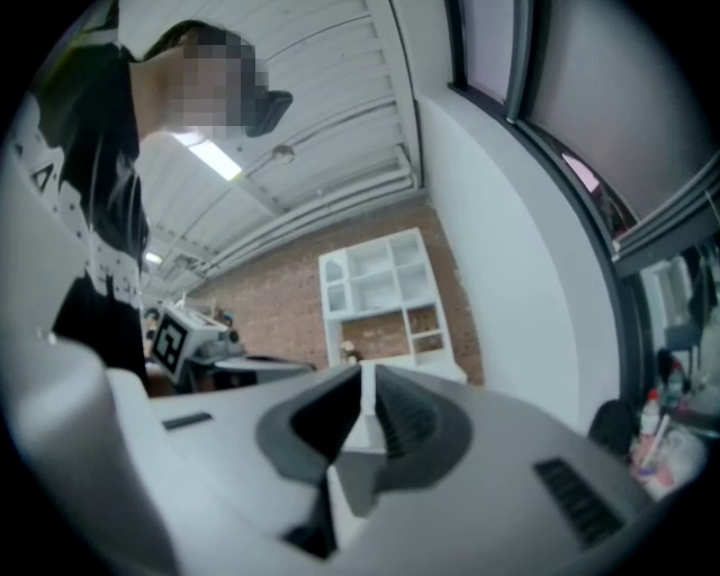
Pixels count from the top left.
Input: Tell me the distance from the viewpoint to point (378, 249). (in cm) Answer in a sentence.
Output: The estimated depth of point (378, 249) from the camera is 166.1 cm.
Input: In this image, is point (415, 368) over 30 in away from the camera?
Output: yes
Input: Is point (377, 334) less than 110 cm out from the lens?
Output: no
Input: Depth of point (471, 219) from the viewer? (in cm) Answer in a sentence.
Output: The distance between the lens and point (471, 219) is 96.1 cm.
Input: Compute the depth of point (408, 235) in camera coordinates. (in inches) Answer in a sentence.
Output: Looking through the camera, point (408, 235) is about 59.0 in away.
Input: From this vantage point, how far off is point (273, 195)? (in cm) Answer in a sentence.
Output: Relative to the camera, point (273, 195) sits at a depth of 188.5 cm.
